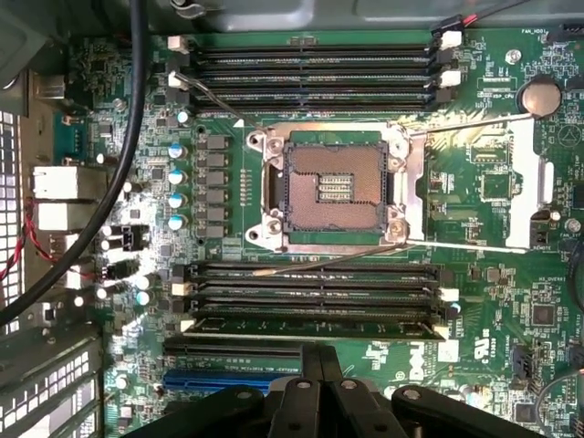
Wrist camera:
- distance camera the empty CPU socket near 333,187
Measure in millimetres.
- Approximately 208mm.
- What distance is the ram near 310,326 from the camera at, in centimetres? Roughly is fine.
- Approximately 20cm.
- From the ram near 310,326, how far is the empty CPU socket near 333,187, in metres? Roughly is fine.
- Approximately 0.08m.
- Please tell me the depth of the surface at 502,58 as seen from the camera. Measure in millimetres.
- Approximately 200mm.
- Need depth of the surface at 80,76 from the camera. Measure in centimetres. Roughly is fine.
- Approximately 21cm.
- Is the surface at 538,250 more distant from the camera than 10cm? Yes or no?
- Yes.
